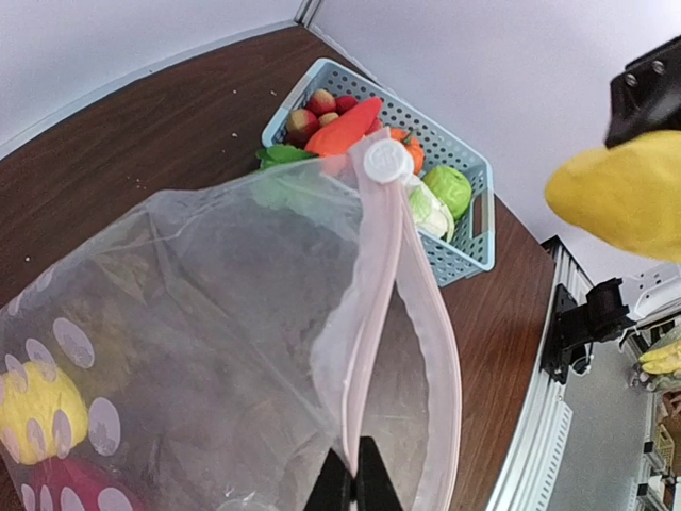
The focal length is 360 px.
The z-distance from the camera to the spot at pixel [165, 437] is twenty-five centimetres.
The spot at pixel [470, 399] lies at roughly forty-one centimetres from the camera.
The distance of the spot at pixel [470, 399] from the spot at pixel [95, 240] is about forty-six centimetres.
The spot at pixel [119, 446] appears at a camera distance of twenty-three centimetres.
